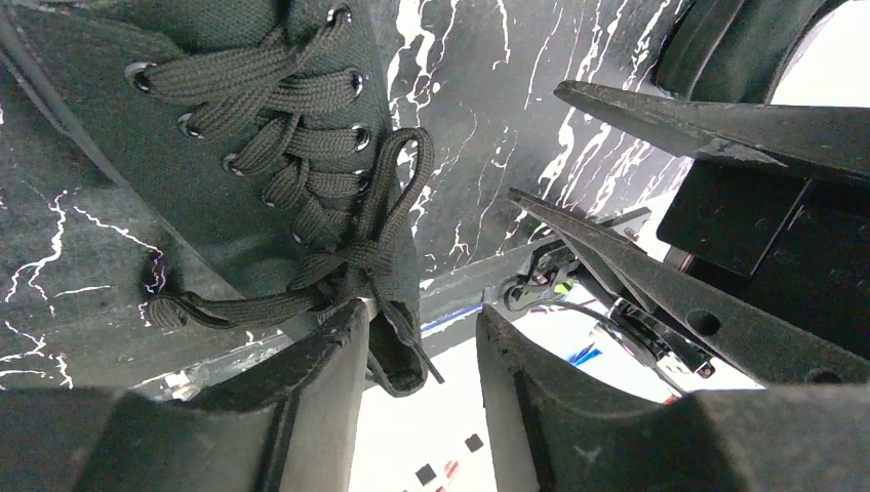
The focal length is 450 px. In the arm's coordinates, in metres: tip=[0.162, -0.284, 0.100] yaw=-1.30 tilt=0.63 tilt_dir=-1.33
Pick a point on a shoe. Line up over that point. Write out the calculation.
Shoe: at (215, 97)
Where the gripper would land: (393, 270)
Error right in the picture ≈ -0.030 m
Error up in the picture ≈ 0.067 m
Picture right, in the arm's axes = (cos(yaw), sin(yaw)) = (cos(-1.30), sin(-1.30)) = (0.267, -0.964)
Picture up, in the arm's axes = (-sin(yaw), cos(yaw)) = (0.964, 0.267)
Move = error right * picture right + error up * picture up = -0.030 * (0.267, -0.964) + 0.067 * (0.964, 0.267) = (0.057, 0.047) m
New position = tip + move = (0.162, -0.284) + (0.057, 0.047) = (0.219, -0.237) m
Distance to move = sqrt(0.057^2 + 0.047^2) = 0.074 m
Lined up before moving (within 0.02 m)? 0.074 >= 0.02, so no
